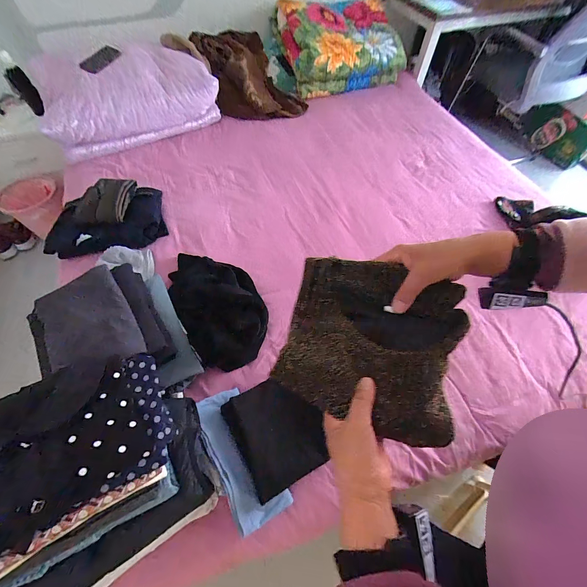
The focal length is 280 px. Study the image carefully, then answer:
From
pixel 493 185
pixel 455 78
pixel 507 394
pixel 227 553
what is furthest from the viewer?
pixel 455 78

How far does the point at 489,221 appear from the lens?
1007 mm

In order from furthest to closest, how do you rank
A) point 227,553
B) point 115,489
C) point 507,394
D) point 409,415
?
1. point 507,394
2. point 227,553
3. point 115,489
4. point 409,415

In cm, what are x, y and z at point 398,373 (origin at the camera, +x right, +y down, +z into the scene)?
(12.2, 9.3, 32.8)

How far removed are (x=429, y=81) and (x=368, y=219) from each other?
144.8cm

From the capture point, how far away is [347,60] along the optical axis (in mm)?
1365

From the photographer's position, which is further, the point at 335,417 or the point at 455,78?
the point at 455,78

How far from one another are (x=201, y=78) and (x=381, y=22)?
98.9 cm

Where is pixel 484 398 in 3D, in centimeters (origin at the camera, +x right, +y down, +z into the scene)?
(46.6, 25.6, 69.1)

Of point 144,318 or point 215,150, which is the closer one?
point 144,318

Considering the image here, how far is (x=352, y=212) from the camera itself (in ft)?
3.429

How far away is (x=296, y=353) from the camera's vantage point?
0.325m

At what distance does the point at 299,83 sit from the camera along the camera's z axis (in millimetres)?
1401

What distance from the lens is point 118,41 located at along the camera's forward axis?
3.724 feet

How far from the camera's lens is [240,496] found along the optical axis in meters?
0.549

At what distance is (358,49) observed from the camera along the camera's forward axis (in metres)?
1.373

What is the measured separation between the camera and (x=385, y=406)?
0.318 metres

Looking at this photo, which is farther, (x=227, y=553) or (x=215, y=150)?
(x=215, y=150)

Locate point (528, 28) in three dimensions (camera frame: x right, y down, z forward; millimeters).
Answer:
(1291, -1455, 1556)

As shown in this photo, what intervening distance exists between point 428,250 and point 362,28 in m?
1.618

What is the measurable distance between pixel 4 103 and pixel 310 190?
1632mm

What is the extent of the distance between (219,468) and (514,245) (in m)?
0.622

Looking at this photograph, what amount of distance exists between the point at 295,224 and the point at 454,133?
0.916m
